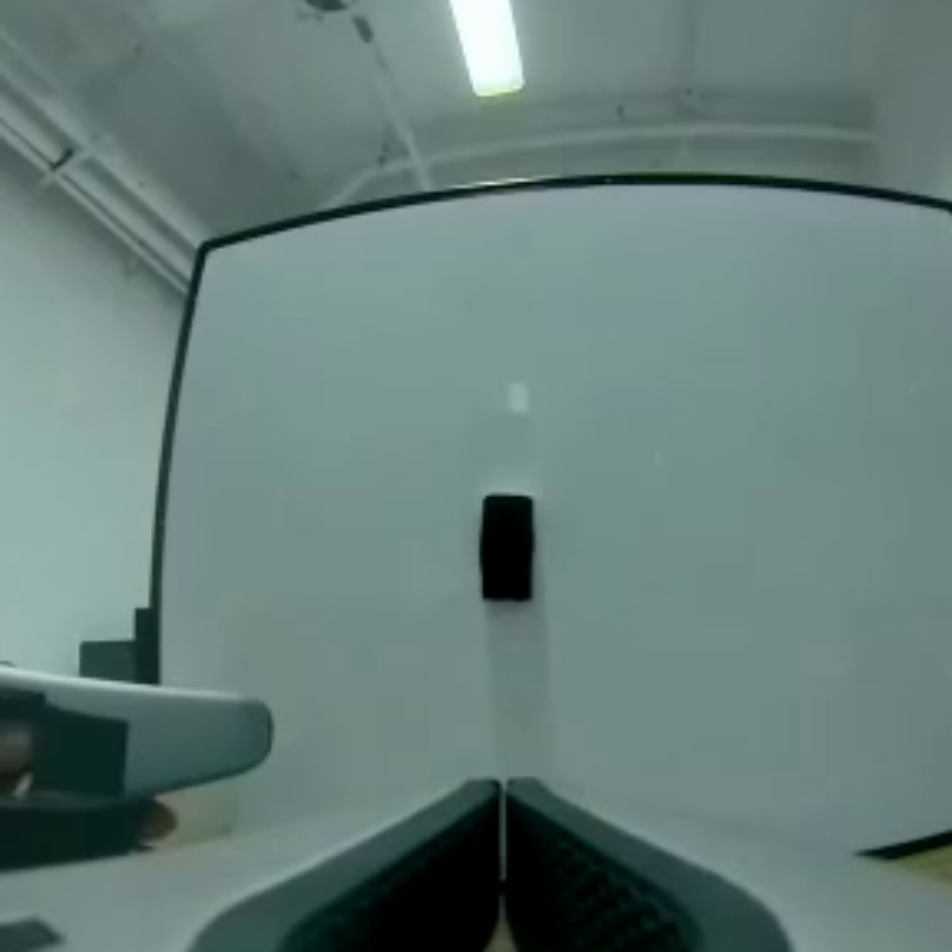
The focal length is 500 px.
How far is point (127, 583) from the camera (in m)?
2.123
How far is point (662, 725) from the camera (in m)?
0.477
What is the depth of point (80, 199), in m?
1.466
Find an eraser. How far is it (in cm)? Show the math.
Position in the image: (507, 547)
Opposite edges: (507, 494), (507, 599)
Size in the image = 599 - 494 = 105 px
Actual size: about 10.7 cm
Distance from the camera = focal length * actual size / size in the image = 500 * 10.7 / 105 = 51.0 cm
